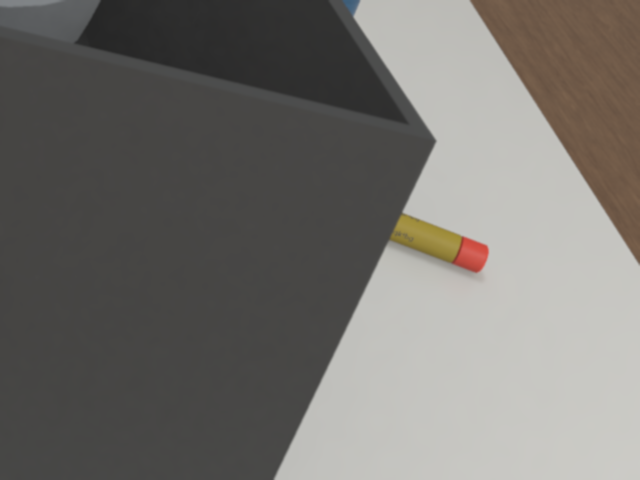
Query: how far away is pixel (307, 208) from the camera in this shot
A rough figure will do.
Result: From where the picture was taken, pixel (307, 208) is about 28 centimetres away.
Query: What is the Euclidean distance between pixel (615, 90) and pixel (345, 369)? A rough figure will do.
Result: The Euclidean distance from pixel (615, 90) to pixel (345, 369) measures 295 centimetres.
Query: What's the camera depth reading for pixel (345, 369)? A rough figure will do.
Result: The distance from the camera to pixel (345, 369) is 42 centimetres.
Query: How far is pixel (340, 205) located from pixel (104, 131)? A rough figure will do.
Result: The direct distance between pixel (340, 205) and pixel (104, 131) works out to 5 centimetres.
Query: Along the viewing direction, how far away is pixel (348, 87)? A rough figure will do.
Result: Pixel (348, 87) sits 31 centimetres from the camera.
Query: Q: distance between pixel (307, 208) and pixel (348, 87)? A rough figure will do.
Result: The vector from pixel (307, 208) to pixel (348, 87) has a length of 4 centimetres.
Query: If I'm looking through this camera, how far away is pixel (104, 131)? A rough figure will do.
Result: From where the picture was taken, pixel (104, 131) is about 26 centimetres away.
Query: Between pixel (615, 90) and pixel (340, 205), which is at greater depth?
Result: Seen from the camera, of pixel (615, 90) and pixel (340, 205) the further one is pixel (615, 90).
